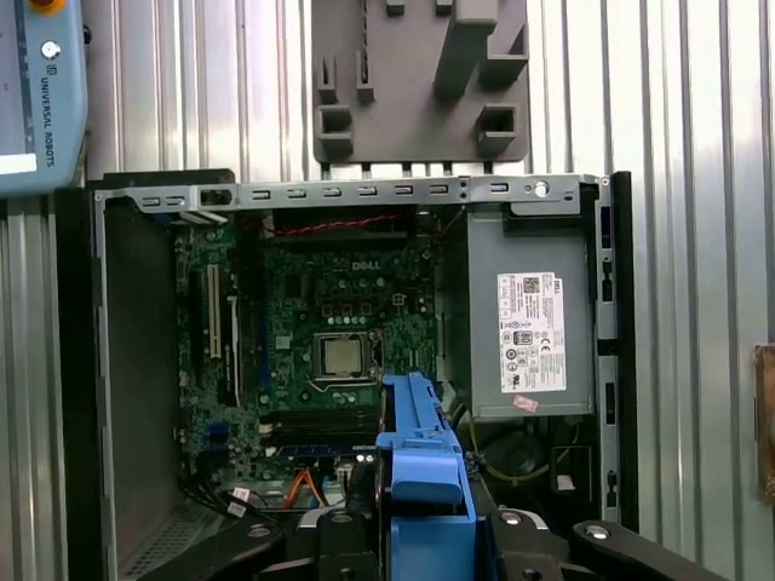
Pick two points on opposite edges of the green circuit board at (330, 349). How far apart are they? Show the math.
True size ≈ 24.2 cm
Edges: (179, 352), (436, 348)
Apparent size = √((436 - 179)² + (352 - 348)²) = 257 px
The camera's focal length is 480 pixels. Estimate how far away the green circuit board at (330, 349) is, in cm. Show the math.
Depth = focal length · true size / apparent size = 480 · 24.2 / 257 = 45.2 cm
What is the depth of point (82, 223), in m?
0.296
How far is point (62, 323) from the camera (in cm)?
29.3
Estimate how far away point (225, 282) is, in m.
0.445
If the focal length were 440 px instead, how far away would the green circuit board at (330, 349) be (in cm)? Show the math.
Depth = focal length · true size / apparent size = 440 · 24.2 / 257 = 41.4 cm
